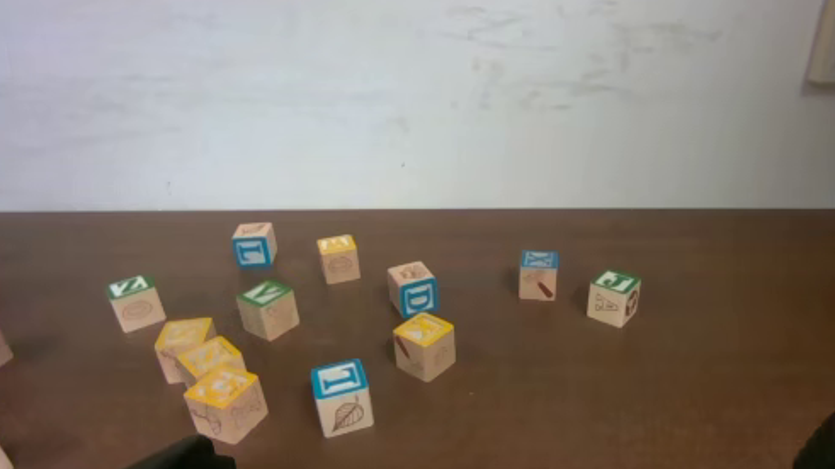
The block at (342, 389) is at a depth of 0.32 m.
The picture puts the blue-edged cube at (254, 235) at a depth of 0.50 m.
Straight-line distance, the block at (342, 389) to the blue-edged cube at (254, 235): 0.24 m.
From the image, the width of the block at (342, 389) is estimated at 0.03 m.
